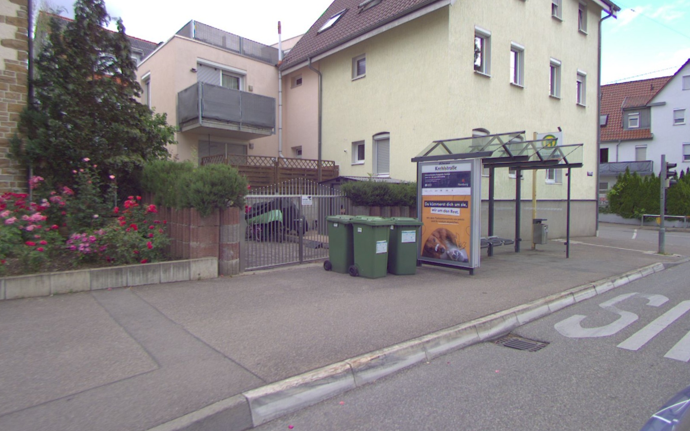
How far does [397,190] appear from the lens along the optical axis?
1071cm

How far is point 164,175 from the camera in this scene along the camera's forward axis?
8.53 metres

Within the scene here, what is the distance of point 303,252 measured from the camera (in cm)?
1054

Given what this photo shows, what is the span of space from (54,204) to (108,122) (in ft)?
7.31

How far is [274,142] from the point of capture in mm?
18844

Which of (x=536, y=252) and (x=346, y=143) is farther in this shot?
(x=346, y=143)

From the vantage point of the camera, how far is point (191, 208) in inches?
289

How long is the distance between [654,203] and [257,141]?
26262mm

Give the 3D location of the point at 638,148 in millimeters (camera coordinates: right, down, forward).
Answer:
(25279, -5614, 37731)

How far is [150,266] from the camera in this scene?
21.5 feet

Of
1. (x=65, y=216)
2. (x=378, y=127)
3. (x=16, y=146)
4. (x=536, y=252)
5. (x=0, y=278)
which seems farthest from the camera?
(x=378, y=127)

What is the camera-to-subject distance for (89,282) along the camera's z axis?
599 cm

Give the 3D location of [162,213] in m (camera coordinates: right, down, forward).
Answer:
(-3.84, -0.04, 8.75)

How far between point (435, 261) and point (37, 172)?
30.6 ft

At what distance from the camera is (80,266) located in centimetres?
636

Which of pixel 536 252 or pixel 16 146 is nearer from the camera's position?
pixel 16 146

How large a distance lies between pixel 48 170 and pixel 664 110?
43603mm

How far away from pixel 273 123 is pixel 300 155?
2.71 meters

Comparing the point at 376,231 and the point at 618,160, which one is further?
the point at 618,160

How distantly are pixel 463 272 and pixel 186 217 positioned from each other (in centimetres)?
527

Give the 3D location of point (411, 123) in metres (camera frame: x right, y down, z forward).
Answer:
(2.12, -2.85, 13.60)

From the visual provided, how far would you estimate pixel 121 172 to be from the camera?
9320 mm

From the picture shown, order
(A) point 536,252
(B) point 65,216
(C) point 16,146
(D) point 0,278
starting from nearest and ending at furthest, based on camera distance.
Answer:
1. (D) point 0,278
2. (B) point 65,216
3. (C) point 16,146
4. (A) point 536,252
